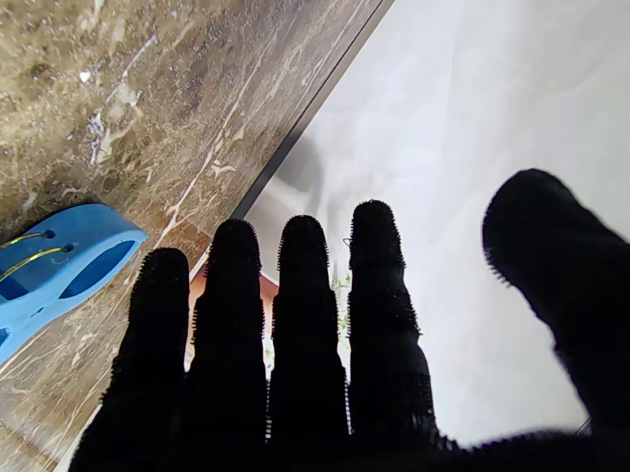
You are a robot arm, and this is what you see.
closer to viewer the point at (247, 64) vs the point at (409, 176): The point at (247, 64)
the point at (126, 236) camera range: 191 millimetres
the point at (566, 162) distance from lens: 537 millimetres
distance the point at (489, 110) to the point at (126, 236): 553 millimetres
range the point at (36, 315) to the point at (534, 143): 623 millimetres
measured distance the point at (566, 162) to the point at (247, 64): 509 millimetres
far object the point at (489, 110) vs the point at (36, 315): The point at (489, 110)
